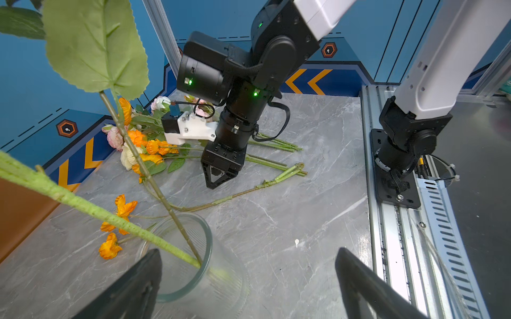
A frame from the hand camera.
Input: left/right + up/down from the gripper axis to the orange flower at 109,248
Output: It's 26.8 centimeters left and 21.9 centimeters down.
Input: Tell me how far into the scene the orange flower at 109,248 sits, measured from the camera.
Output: About 34.8 centimeters.
